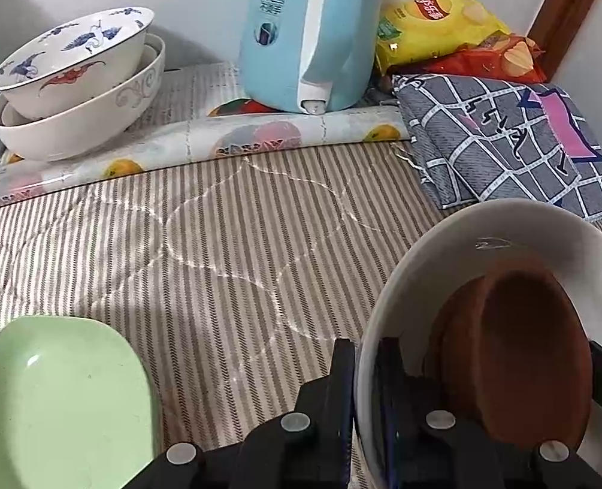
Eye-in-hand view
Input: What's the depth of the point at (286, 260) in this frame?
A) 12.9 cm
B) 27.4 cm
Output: B
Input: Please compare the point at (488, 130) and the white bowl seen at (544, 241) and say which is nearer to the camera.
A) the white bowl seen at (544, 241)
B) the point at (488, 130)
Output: A
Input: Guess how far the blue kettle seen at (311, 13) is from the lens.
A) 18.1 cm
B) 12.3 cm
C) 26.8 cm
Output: C
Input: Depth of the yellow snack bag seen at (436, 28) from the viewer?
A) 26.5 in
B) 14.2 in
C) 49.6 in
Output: B
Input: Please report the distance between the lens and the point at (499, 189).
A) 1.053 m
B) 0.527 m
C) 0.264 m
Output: C
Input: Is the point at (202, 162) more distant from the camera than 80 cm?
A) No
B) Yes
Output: A
